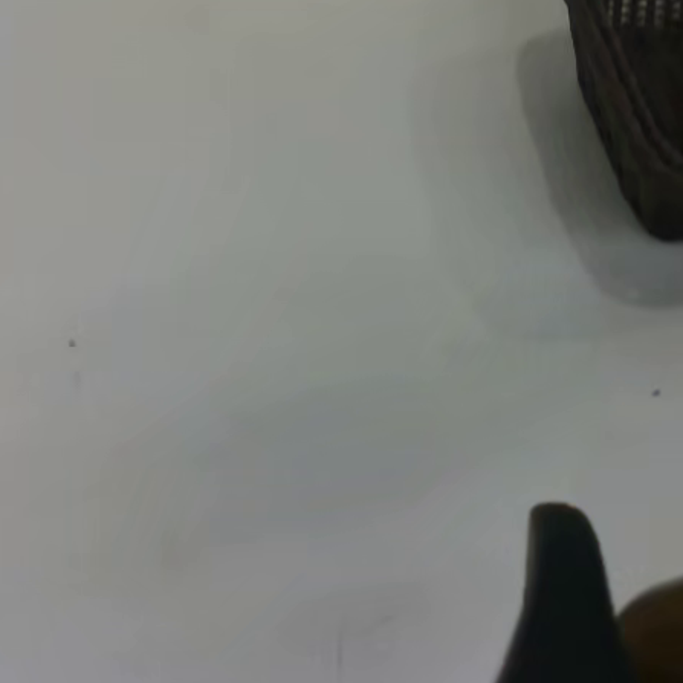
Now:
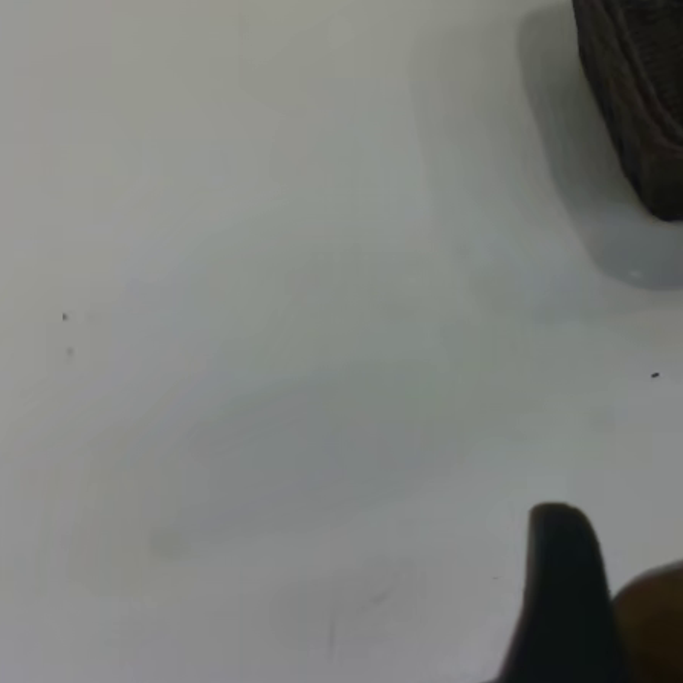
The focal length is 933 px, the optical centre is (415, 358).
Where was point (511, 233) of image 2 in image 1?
[514, 255]
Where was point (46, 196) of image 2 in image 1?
[59, 226]
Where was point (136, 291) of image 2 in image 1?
[148, 317]
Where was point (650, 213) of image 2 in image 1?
[649, 233]
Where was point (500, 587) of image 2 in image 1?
[510, 605]
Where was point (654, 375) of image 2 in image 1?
[655, 393]
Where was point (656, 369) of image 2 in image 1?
[655, 385]
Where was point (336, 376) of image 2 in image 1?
[346, 399]
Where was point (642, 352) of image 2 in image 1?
[645, 371]
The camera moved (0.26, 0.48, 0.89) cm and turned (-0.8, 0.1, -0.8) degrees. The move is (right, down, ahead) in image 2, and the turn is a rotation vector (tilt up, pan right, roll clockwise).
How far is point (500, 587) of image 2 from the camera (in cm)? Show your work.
Same point in image 1: (510, 605)
Lens distortion: small
Without the rotation = (510, 605) rotated by (0.8, -0.1, 0.8) degrees = (505, 592)
Disparity in x = 505 − 500 = 5 px, too small to triangulate
Estimated depth ≈ 41.8 cm
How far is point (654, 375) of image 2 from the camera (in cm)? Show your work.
Same point in image 1: (655, 393)
Lens distortion: small
Without the rotation = (655, 393) rotated by (0.8, -0.1, 0.8) degrees = (653, 383)
Disparity in y = 383 − 375 = 8 px, too small to triangulate
Estimated depth ≈ 46.2 cm
